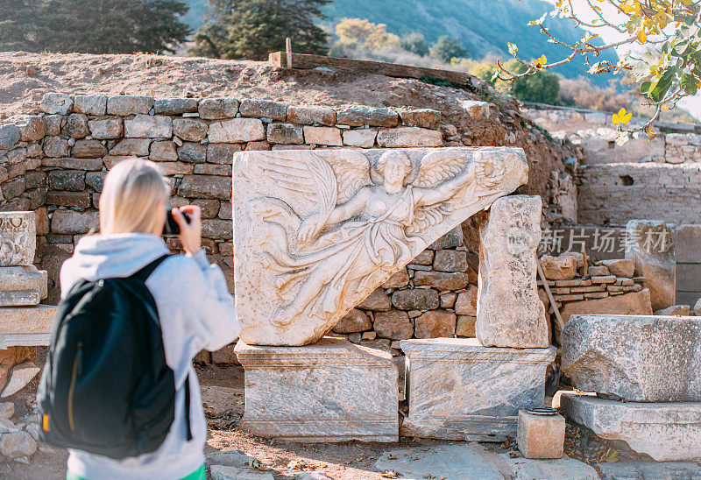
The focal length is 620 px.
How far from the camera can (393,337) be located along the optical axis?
614 cm

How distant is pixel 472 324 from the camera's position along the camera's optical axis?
6.18m

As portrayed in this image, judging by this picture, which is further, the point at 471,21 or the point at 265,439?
the point at 471,21

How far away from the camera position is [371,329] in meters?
6.14

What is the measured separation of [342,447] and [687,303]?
6140 millimetres

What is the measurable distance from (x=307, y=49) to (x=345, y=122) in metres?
10.2

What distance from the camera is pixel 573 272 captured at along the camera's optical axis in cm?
649

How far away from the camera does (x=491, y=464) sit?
356 centimetres

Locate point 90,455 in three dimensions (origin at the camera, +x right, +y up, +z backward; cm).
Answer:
(-75, -62, -178)

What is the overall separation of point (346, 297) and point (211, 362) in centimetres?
264

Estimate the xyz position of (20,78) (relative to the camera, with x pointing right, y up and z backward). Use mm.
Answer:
(-3750, 1838, -7051)

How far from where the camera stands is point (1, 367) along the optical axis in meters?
3.88

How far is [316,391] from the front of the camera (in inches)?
154

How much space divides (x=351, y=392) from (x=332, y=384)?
13 centimetres

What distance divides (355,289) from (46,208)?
383 cm

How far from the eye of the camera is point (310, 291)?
12.7ft

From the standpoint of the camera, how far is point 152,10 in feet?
52.0

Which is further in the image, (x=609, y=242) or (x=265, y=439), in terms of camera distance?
(x=609, y=242)

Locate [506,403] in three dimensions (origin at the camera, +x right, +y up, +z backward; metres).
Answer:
(0.98, -1.03, -3.93)

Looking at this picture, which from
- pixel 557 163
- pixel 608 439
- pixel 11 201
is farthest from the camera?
pixel 557 163

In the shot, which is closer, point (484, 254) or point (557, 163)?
point (484, 254)

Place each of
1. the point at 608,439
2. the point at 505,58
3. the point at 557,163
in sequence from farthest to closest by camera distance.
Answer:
1. the point at 505,58
2. the point at 557,163
3. the point at 608,439

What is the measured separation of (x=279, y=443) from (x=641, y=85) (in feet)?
9.87
